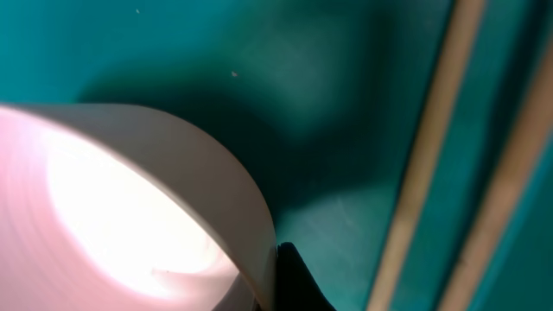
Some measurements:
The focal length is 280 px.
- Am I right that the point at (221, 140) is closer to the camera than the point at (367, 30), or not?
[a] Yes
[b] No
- b
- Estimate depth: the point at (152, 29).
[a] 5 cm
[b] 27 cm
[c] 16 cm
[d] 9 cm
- d
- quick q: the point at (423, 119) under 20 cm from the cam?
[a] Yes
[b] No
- a
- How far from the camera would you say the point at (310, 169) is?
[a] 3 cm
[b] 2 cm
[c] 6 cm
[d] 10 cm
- d
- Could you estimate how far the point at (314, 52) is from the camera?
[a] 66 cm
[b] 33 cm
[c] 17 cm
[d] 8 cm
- d
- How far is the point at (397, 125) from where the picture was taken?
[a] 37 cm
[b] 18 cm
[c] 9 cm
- c
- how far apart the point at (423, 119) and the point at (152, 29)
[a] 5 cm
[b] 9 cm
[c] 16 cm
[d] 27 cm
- b
